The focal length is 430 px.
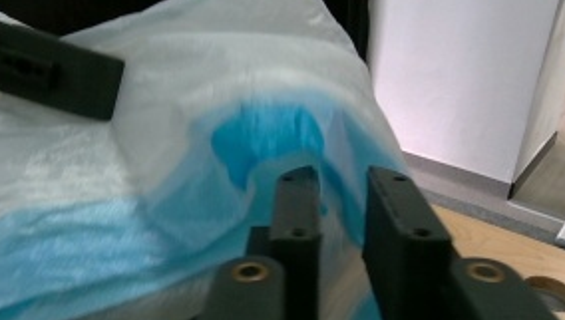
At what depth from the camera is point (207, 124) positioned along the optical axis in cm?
14.1

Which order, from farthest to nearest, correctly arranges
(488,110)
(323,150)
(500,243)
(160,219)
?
(488,110), (500,243), (160,219), (323,150)

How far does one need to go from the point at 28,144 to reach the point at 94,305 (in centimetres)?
6.2

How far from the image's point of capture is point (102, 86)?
0.497 feet

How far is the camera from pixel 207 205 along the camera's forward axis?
0.14 m

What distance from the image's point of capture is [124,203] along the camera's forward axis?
0.14 metres

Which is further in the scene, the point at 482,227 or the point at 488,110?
the point at 488,110

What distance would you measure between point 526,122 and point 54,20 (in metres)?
1.60

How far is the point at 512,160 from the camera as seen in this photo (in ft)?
5.55

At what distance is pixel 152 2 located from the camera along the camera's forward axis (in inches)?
52.51

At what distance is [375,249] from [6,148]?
4.97 inches

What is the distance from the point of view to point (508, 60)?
158.3 cm

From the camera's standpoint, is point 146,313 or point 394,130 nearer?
point 146,313

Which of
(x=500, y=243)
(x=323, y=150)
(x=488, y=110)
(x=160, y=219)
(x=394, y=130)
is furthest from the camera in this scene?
(x=394, y=130)

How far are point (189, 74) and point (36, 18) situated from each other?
1.18 metres

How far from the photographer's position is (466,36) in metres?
1.64

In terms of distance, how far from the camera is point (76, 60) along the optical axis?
149 millimetres

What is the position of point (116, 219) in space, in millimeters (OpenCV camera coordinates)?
(-52, 19, 139)

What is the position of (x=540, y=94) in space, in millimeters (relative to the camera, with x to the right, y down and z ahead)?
(1009, -257, 1650)

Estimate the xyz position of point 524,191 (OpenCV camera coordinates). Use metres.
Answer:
(1.025, 0.135, 1.775)

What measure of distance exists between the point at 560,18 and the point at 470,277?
177.4 cm

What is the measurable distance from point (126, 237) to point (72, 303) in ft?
0.08
